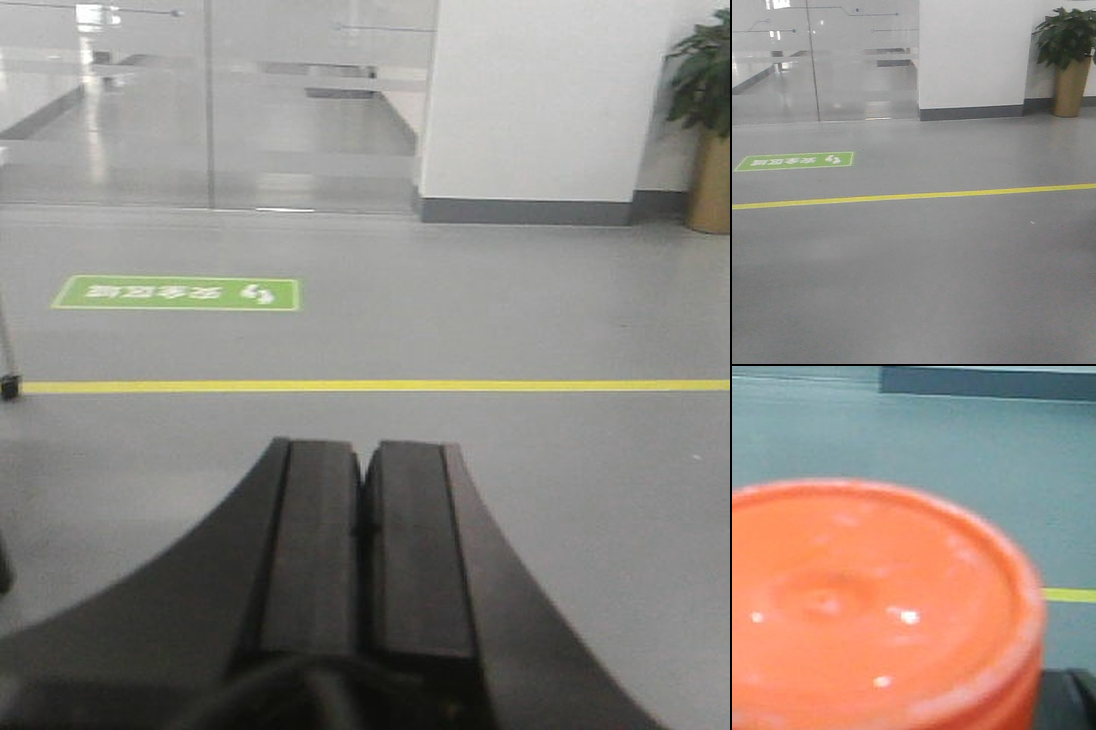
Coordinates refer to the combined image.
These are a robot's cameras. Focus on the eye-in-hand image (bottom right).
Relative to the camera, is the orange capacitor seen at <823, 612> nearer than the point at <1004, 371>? yep
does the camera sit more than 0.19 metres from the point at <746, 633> nope
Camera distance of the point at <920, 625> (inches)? 3.4 inches
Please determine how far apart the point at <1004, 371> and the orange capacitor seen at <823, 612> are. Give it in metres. 3.414 metres
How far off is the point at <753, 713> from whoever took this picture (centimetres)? 7.3 centimetres
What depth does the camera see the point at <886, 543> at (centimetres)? 9.7 centimetres
